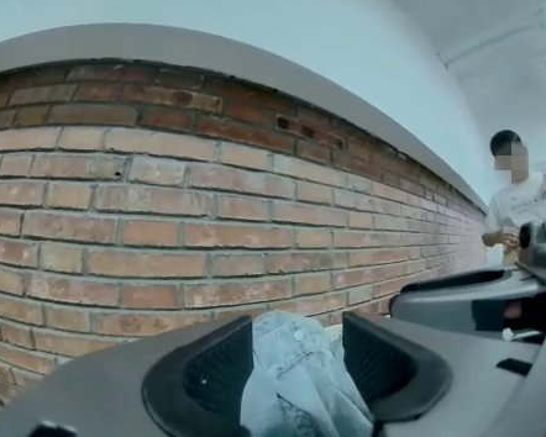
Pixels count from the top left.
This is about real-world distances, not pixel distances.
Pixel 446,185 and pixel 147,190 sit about 56 inches from each other.
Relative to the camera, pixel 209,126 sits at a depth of 15 inches.
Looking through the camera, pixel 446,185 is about 34 inches away.
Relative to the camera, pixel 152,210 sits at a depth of 13 inches.
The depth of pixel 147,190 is 13 inches.
